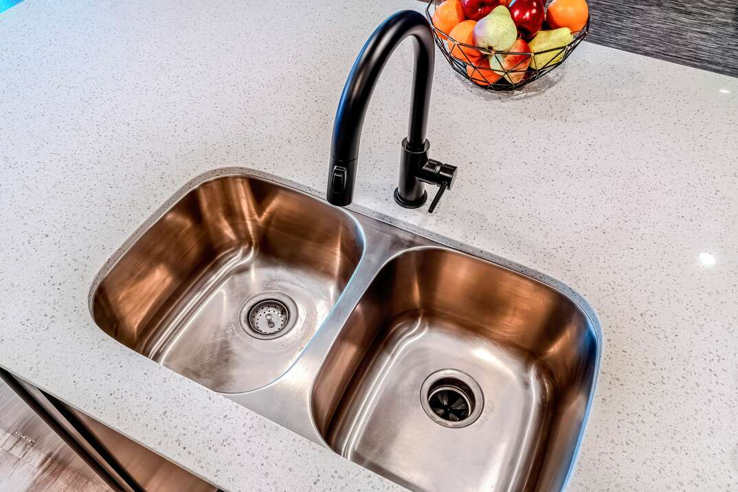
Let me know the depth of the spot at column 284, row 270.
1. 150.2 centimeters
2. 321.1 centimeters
1. 150.2 centimeters
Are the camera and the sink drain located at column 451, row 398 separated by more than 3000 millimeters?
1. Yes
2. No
2. No
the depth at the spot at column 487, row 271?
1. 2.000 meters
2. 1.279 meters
2. 1.279 meters
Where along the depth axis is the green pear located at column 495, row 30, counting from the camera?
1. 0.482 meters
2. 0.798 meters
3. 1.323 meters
3. 1.323 meters
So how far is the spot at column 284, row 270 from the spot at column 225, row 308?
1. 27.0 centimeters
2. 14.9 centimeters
2. 14.9 centimeters
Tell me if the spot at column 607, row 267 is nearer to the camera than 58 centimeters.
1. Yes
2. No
2. No
